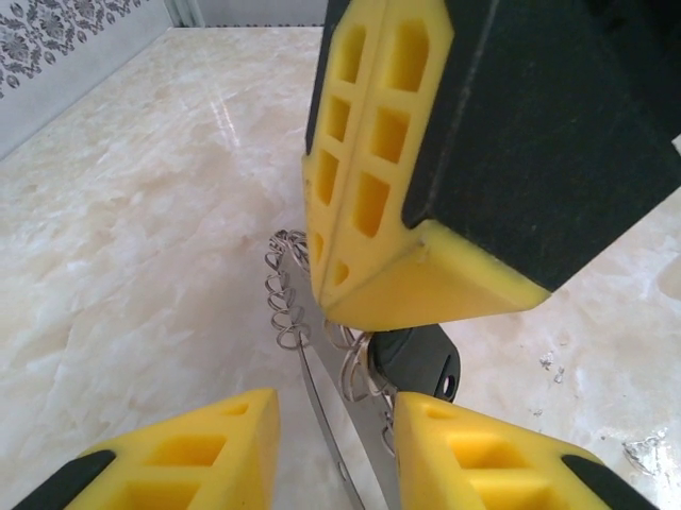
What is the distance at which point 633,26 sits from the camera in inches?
2.16

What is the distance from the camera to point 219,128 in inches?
17.13

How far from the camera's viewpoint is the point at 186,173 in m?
0.391

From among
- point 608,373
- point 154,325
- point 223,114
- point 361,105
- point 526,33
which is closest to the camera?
point 526,33

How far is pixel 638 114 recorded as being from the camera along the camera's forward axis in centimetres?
5.9

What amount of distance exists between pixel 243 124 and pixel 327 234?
38.2cm

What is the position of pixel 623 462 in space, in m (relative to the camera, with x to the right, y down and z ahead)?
(0.133, 0.094, 0.191)

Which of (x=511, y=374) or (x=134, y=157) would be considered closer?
(x=511, y=374)

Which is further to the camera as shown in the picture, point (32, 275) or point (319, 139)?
point (32, 275)

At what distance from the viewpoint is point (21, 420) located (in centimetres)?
25.2

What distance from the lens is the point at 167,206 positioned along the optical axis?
364 millimetres

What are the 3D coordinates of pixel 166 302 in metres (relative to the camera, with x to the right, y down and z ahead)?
(-0.118, 0.031, 0.294)

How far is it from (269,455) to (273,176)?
1.008 feet

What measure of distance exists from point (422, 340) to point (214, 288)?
0.708 ft

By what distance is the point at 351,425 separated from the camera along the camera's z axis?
8.72 inches

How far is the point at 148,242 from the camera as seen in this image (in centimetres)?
33.7
